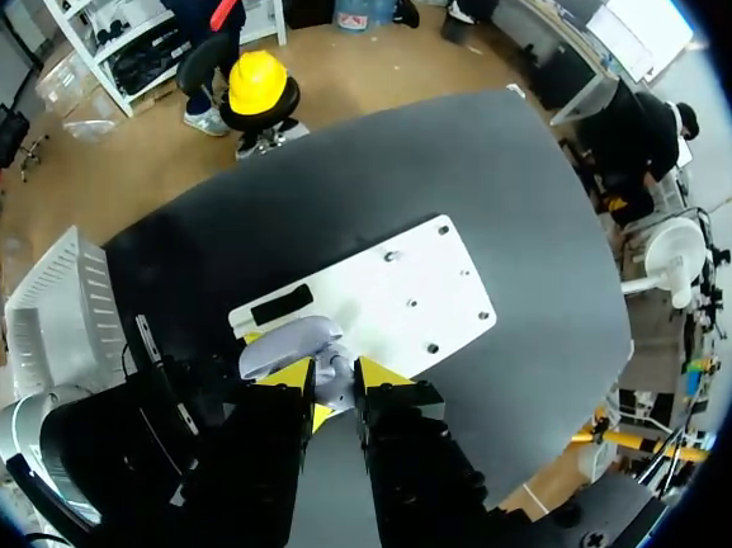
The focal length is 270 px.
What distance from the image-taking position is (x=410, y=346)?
0.30 metres

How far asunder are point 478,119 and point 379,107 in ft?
3.43

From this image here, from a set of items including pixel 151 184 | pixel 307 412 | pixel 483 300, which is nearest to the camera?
pixel 307 412

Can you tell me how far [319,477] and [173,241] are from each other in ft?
1.19

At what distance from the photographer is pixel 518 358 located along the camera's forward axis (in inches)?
12.98

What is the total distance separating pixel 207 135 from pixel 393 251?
4.424 ft

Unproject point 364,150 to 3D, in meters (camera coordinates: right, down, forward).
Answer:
(0.000, -0.170, 0.343)

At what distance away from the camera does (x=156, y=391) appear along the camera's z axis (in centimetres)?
10.6

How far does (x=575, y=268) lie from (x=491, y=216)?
0.676 feet

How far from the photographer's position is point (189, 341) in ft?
0.89

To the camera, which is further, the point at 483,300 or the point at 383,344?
the point at 483,300

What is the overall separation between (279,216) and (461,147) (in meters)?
0.29

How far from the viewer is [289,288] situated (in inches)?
11.77

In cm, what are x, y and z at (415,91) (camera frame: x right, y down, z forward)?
(30.9, -104.6, 128.0)

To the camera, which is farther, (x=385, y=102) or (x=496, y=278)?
(x=385, y=102)

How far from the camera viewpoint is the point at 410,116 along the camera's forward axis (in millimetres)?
365

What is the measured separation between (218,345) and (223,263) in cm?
10.1

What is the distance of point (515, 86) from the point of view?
0.43 m

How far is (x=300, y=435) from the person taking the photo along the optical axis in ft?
0.23

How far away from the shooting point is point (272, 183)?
1.042ft

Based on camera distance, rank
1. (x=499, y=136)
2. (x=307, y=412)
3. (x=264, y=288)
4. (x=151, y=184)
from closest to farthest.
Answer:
(x=307, y=412) → (x=264, y=288) → (x=499, y=136) → (x=151, y=184)

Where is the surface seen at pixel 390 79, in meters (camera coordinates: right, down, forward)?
(0.167, -1.138, 1.273)

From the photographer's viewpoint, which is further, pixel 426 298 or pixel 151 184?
pixel 151 184
